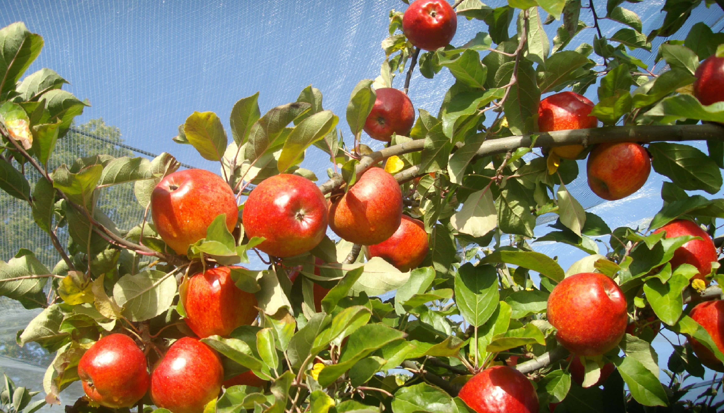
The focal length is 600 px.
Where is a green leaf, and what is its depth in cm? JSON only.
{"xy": [359, 349], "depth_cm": 53.3}
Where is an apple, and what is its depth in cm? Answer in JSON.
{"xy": [190, 206], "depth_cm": 58.7}
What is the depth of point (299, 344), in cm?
52.9
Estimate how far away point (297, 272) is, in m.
0.675
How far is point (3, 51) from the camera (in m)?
0.634
